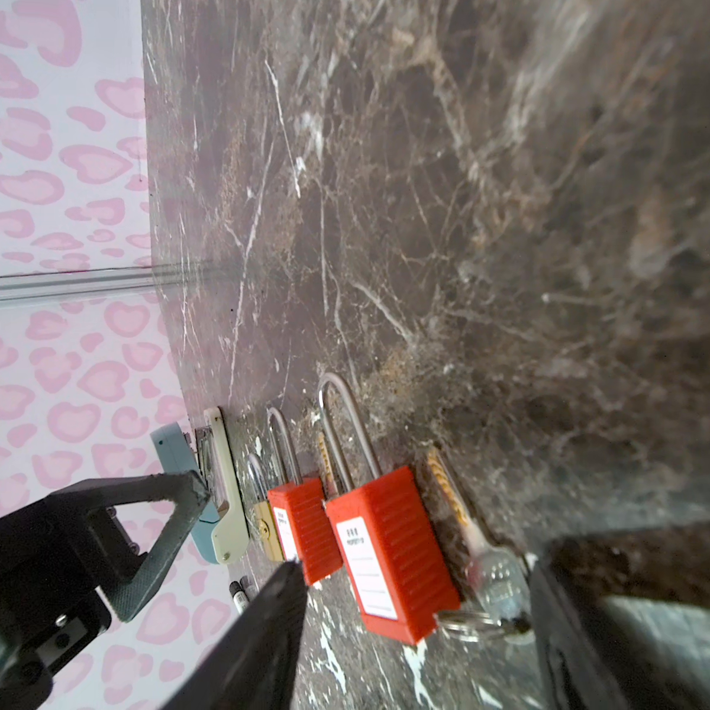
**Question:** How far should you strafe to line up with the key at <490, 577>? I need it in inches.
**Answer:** Right 0.9 in.

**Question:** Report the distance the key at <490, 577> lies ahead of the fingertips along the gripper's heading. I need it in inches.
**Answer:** ~0.5 in.

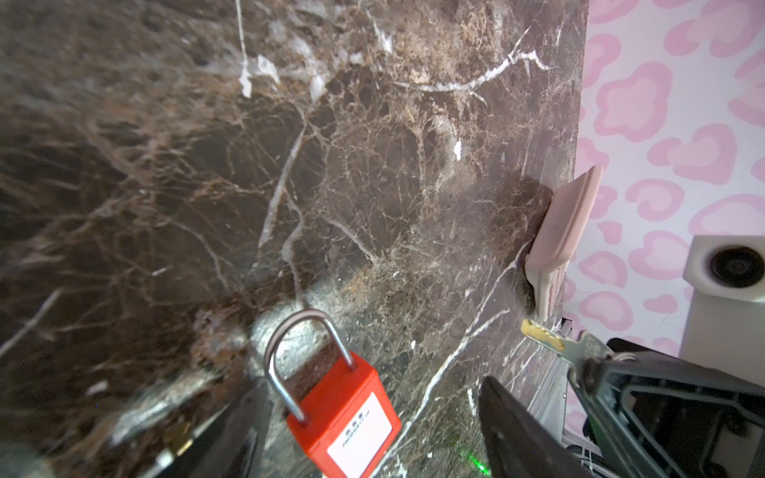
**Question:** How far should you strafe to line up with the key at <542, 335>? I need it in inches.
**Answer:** Right 3.1 in.

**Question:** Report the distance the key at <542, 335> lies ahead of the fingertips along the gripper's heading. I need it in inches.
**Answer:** ~1.0 in.

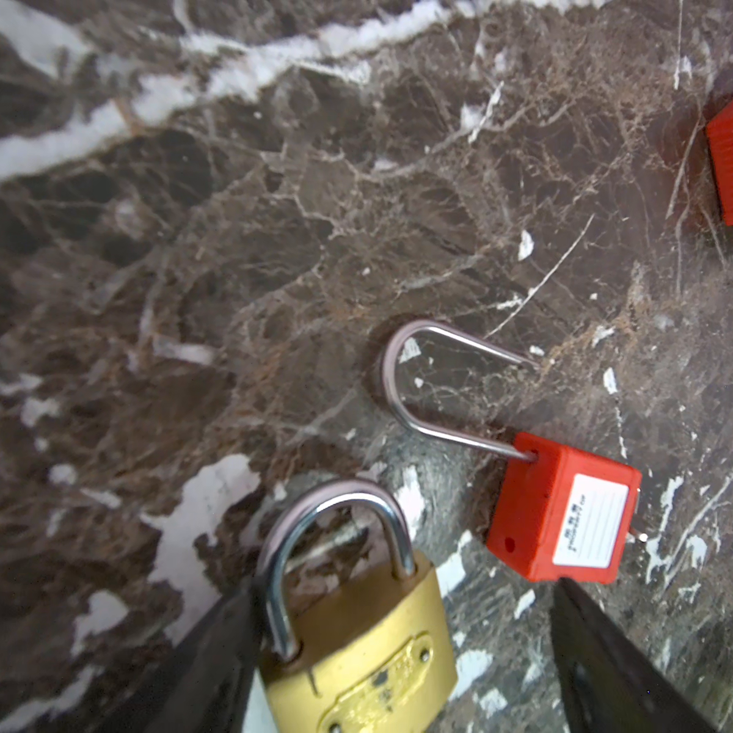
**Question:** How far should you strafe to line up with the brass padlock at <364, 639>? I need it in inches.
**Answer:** Left 0.3 in.

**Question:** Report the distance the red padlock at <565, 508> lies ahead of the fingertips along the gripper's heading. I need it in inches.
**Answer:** ~1.3 in.

